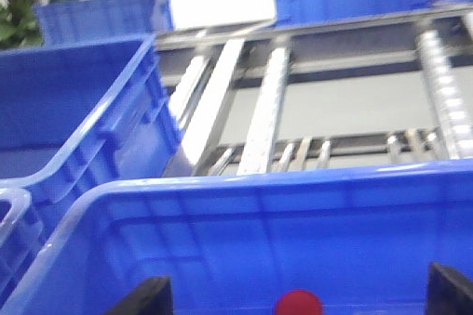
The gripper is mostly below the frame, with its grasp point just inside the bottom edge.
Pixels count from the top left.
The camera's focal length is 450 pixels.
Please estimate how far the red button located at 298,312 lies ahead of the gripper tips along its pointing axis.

about 7.4 in

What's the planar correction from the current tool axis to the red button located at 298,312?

right by 0.2 in; down by 5.6 in

